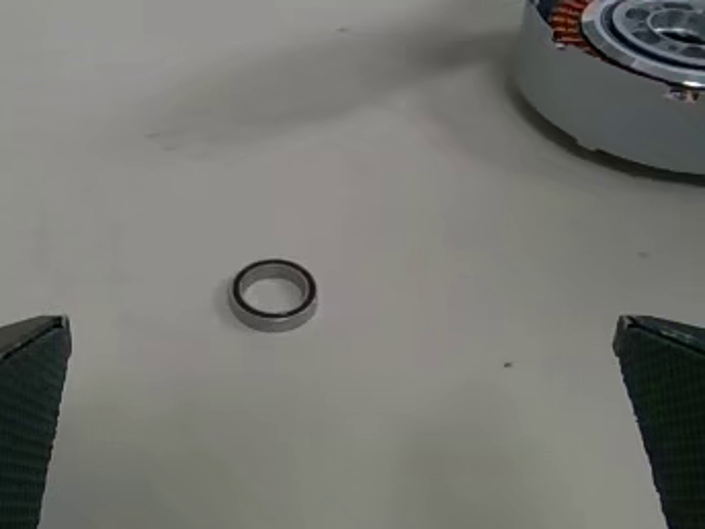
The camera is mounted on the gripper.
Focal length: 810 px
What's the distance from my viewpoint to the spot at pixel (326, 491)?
That's 14.6 cm.

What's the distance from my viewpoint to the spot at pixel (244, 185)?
That's 21.3 cm.

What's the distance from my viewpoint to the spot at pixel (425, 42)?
That's 27.3 cm.

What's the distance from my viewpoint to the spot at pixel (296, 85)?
That's 24.9 cm.

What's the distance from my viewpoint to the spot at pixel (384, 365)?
That's 17.1 cm.

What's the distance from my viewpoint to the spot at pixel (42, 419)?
That's 8.8 cm.

